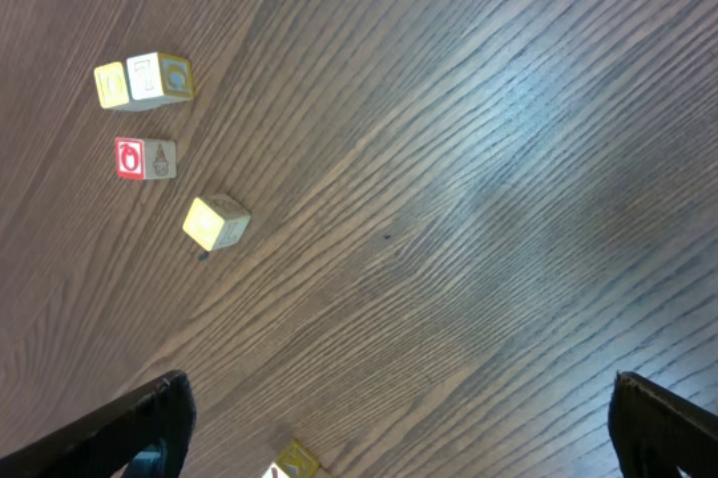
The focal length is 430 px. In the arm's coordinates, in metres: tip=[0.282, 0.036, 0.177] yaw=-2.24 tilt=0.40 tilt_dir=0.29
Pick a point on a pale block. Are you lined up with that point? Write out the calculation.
Pale block: at (158, 71)
Where the gripper would land: (498, 236)
Error right in the image ≈ -0.240 m
Error up in the image ≈ 0.106 m
Image right, in the arm's axes = (cos(yaw), sin(yaw)) = (cos(-2.24), sin(-2.24)) = (-0.620, -0.784)
Image up, in the arm's axes = (-sin(yaw), cos(yaw)) = (0.784, -0.620)
Move = error right × image right + error up × image up = -0.240 × (-0.620, -0.784) + 0.106 × (0.784, -0.620) = (0.232, 0.122) m
Target = tip + move = (0.282, 0.036) + (0.232, 0.122) = (0.514, 0.158) m
Distance to move = √(0.232² + 0.122²) = 0.262 m
Lined up (within 0.02 m)? 0.262 ≥ 0.02, so no
